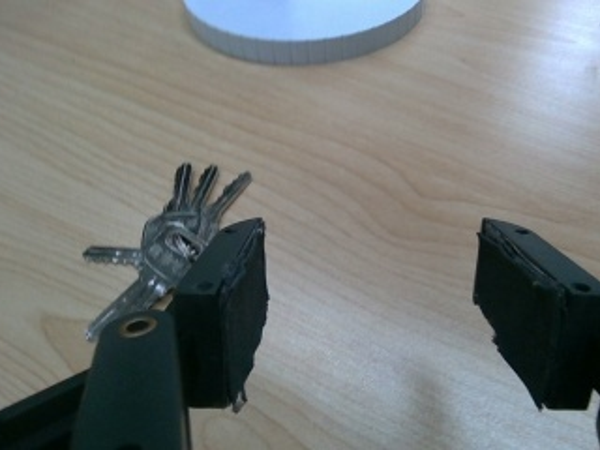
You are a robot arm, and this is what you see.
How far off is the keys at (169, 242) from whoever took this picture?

Around 16.7 cm

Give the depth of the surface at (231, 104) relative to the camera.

Around 22.9 cm

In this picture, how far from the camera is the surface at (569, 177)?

Around 17.8 cm

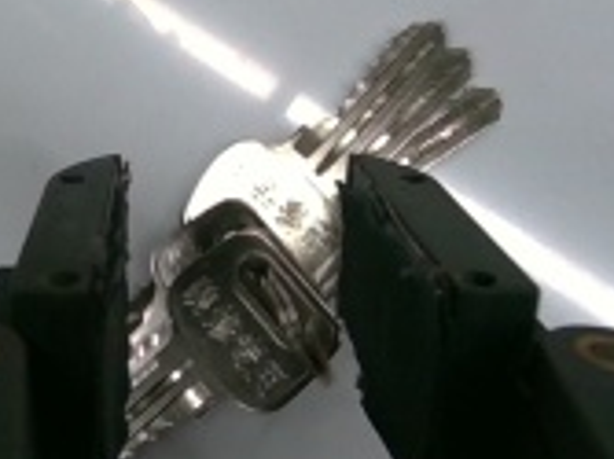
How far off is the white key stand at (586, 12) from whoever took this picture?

Around 13.7 cm

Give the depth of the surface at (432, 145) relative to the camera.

Around 13.4 cm

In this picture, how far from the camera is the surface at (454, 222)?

Around 8.8 cm

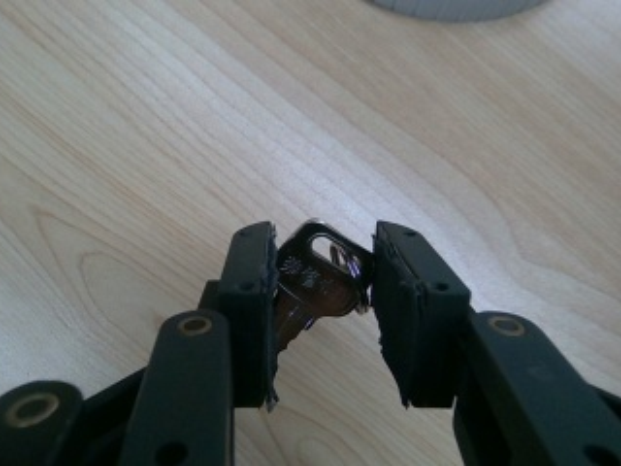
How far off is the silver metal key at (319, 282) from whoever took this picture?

Around 9.5 cm

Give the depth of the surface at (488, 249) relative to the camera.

Around 18.7 cm

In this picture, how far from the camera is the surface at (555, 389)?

Around 5.6 cm

